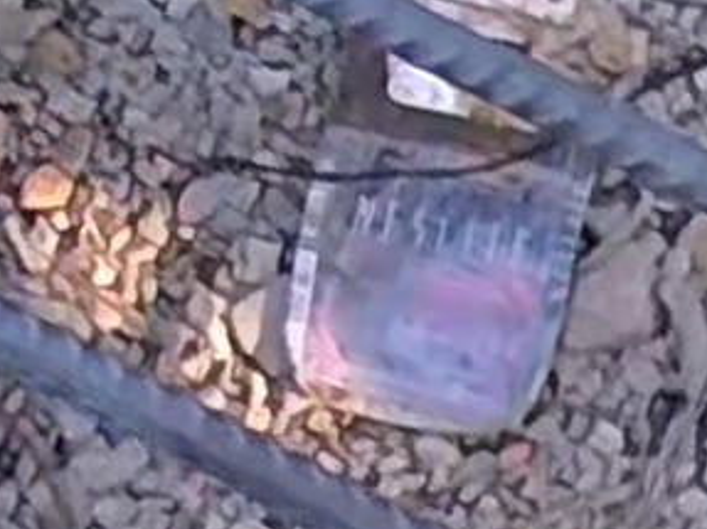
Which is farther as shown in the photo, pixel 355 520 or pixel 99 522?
pixel 99 522

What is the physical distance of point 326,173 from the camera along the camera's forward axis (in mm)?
487

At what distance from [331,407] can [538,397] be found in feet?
0.18

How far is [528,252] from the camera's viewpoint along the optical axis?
482 mm

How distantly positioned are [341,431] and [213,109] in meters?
0.09

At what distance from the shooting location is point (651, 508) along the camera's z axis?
49.0 centimetres

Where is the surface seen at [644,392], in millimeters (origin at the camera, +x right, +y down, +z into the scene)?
(76, 33, 488)

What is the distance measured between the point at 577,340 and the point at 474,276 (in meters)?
0.03

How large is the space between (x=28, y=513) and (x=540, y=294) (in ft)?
0.47

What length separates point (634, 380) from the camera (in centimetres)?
48.8

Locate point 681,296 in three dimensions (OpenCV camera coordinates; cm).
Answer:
(8.6, 0.8, 48.8)

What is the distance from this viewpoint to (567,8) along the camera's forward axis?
19.61 inches

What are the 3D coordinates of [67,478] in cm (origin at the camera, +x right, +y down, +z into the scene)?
(-7.3, 5.5, 47.4)

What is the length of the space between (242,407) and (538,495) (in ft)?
0.26

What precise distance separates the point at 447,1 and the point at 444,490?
0.13 metres

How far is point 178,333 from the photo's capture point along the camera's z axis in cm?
48.3

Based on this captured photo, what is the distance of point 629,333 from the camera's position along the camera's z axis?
0.49 meters

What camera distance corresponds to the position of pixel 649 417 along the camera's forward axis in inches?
19.26

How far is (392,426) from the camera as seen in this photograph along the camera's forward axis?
0.48m
